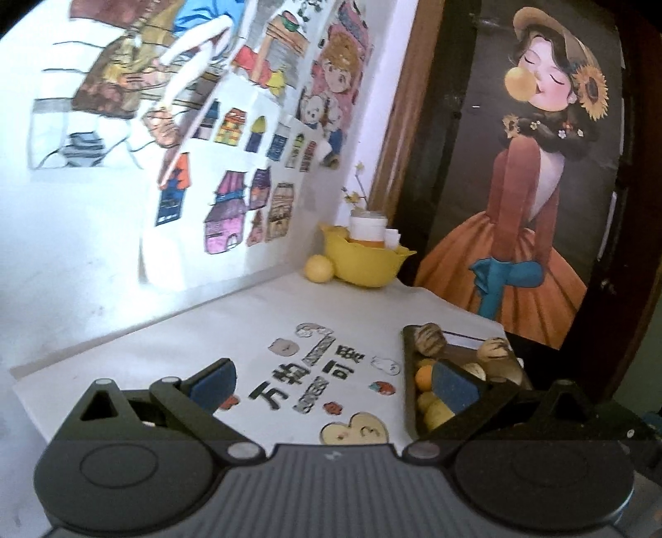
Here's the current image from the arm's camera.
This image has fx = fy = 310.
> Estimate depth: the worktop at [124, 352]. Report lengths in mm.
249 millimeters.
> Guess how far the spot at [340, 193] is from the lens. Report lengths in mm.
743 millimeters.
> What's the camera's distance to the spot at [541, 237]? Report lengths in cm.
80.9 centimeters.
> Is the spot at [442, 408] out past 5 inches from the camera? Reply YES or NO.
YES.
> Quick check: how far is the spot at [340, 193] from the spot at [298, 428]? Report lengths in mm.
616 millimeters.
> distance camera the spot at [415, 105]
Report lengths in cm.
66.8 centimeters.
